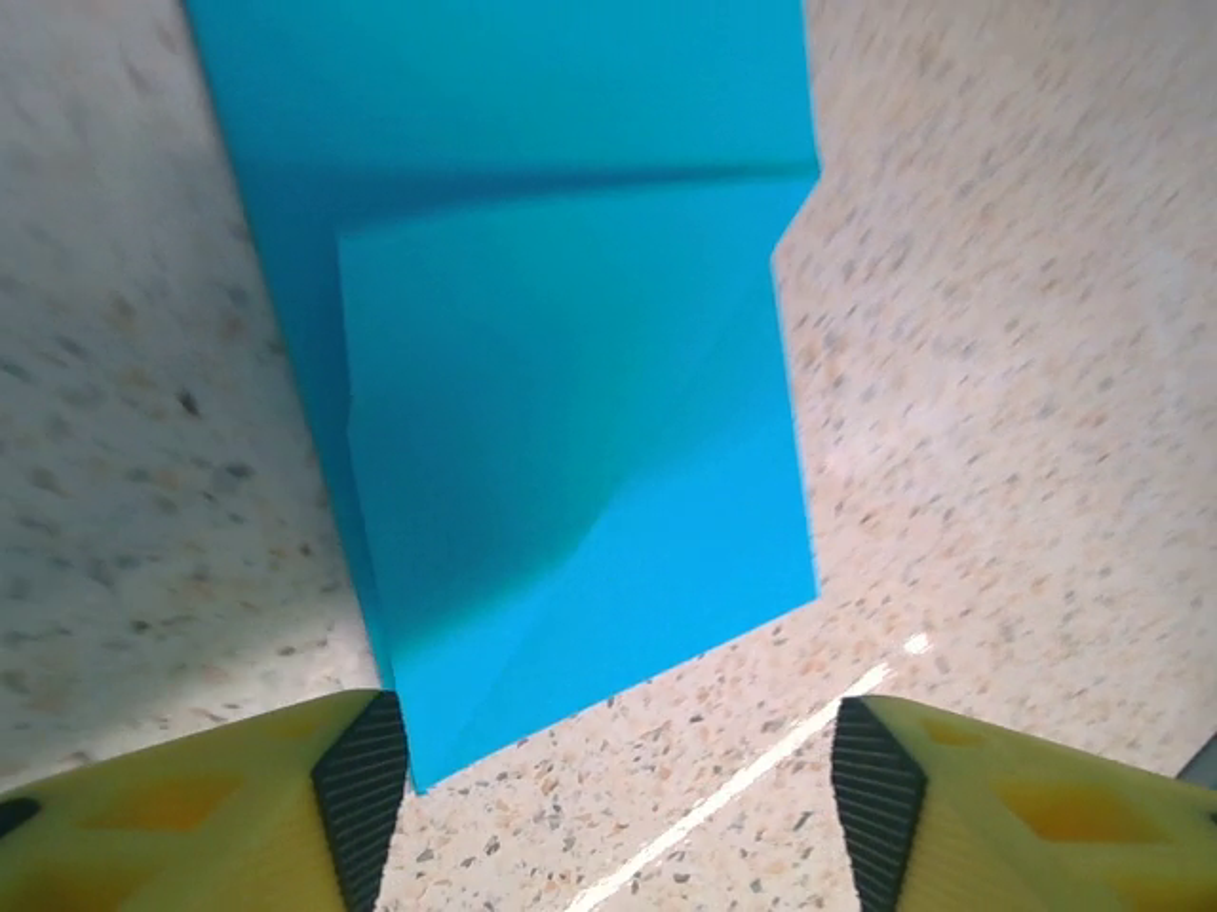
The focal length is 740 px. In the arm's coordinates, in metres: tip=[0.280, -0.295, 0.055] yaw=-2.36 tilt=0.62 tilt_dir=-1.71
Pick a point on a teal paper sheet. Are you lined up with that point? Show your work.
Teal paper sheet: at (521, 204)
Going straight down, the gripper lands at: (497, 624)
Gap right in the image ≈ 0.005 m
Gap up in the image ≈ 0.072 m
Image right, in the arm's axes = (cos(yaw), sin(yaw)) = (cos(-2.36), sin(-2.36)) = (-0.710, -0.704)
Image up, in the arm's axes = (-sin(yaw), cos(yaw)) = (0.704, -0.710)
Move = gap right × image right + gap up × image up = 0.005 × (-0.710, -0.704) + 0.072 × (0.704, -0.710) = (0.047, -0.055) m
New position = tip + move = (0.280, -0.295) + (0.047, -0.055) = (0.327, -0.350) m
Length of the move = √(0.047² + (-0.055)²) = 0.072 m
Lined up (within 0.02 m)? 0.072 ≥ 0.02, so no
